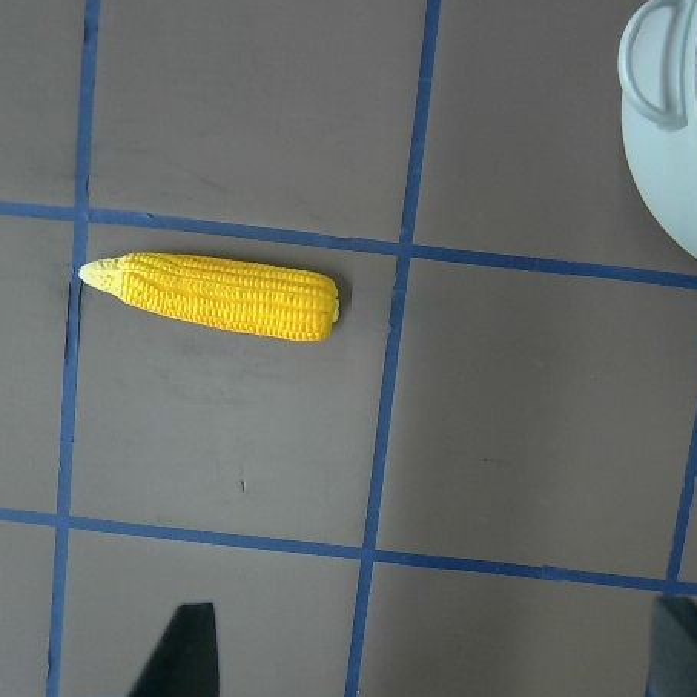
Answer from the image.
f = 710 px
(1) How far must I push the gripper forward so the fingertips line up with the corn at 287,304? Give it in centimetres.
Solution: Roughly 33.1 centimetres ahead of the tips.
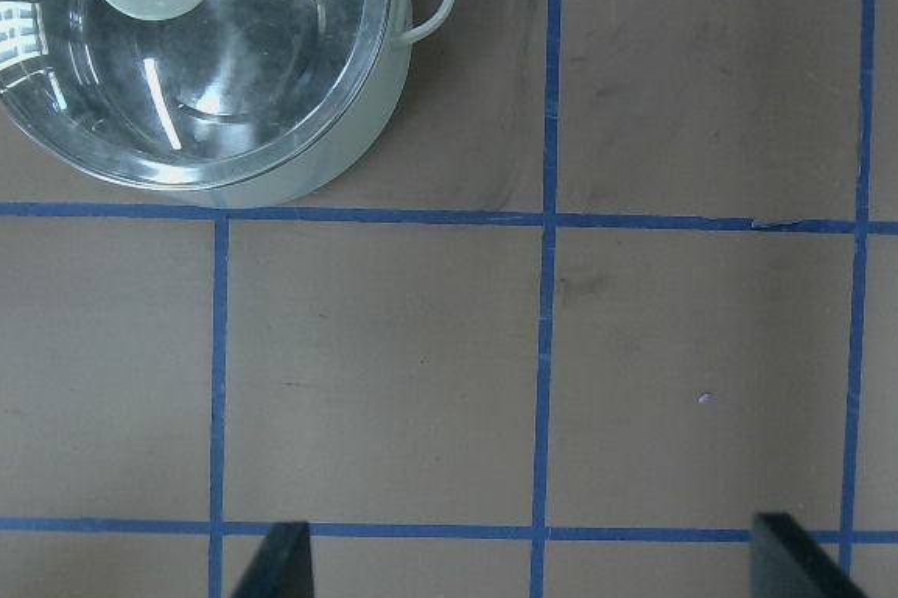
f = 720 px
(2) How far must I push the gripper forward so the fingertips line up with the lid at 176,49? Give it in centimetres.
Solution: Roughly 32.4 centimetres ahead of the tips.
